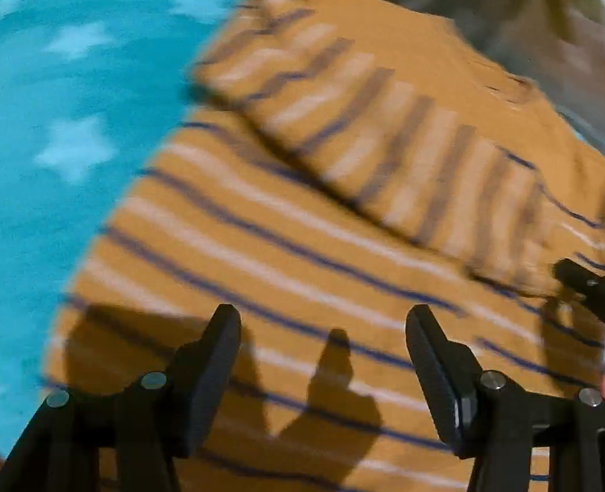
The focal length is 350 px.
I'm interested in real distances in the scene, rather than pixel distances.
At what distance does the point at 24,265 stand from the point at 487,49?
0.452 metres

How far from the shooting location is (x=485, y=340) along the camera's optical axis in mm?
184

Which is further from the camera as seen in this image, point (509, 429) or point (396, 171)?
point (396, 171)

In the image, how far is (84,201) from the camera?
0.162 meters

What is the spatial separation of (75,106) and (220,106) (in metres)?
0.099

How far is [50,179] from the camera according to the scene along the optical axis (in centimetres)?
15.9

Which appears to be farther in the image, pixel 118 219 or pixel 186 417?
pixel 118 219

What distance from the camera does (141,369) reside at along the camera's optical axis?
0.143m

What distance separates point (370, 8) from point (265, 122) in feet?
0.617

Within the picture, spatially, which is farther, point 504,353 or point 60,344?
point 504,353

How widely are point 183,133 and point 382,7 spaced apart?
9.04 inches

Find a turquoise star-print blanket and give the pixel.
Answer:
[5, 112]

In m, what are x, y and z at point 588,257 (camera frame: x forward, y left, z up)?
(0.223, -0.240, -0.015)

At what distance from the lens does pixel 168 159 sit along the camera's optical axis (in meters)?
0.171

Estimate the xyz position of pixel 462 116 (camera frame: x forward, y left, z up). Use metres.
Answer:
(0.221, -0.115, 0.093)

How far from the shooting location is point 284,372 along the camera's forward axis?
158 millimetres

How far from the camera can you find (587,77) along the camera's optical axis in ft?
0.801

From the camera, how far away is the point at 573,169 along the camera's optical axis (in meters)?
0.250
